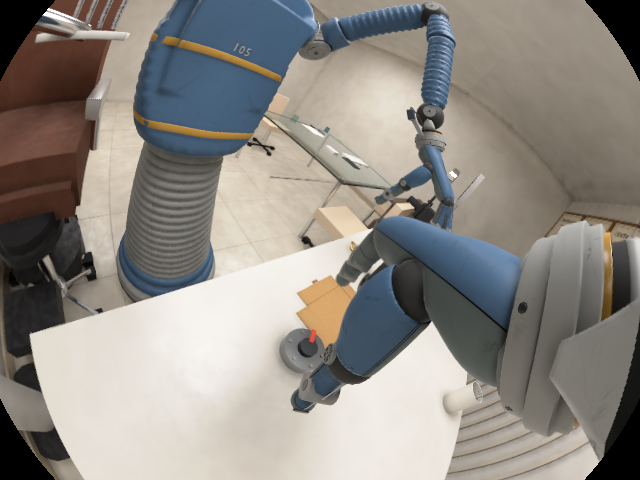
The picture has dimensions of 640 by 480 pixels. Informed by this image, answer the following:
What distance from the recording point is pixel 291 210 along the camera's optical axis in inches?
89.74

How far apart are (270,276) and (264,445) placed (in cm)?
36.3

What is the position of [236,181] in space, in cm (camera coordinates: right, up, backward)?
(-87.4, 61.2, -208.3)

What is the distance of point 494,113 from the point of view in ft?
7.38

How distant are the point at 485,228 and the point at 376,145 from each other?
2438 millimetres

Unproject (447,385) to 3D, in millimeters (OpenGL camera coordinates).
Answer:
(436, -497, -526)

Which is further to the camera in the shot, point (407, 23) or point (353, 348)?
point (407, 23)

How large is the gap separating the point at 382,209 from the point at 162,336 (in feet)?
8.61

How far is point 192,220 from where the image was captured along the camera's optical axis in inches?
27.72

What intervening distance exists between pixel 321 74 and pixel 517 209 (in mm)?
4840

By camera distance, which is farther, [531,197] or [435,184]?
[531,197]

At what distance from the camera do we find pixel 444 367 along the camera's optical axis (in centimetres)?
58.8

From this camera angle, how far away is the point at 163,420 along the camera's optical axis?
0.552 ft

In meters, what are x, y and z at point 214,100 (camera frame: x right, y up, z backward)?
(-0.285, 0.377, -0.448)

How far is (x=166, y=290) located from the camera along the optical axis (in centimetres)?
78.8

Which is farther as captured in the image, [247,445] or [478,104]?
[478,104]

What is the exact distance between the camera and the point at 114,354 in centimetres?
18.4

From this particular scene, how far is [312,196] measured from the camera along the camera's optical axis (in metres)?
2.83

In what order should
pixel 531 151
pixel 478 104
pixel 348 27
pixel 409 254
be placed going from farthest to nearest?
1. pixel 478 104
2. pixel 531 151
3. pixel 348 27
4. pixel 409 254

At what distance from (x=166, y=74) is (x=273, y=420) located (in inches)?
29.79

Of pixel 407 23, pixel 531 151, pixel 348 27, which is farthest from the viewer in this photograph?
pixel 531 151

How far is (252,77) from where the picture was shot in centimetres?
48.0

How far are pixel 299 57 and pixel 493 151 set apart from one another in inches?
160.73
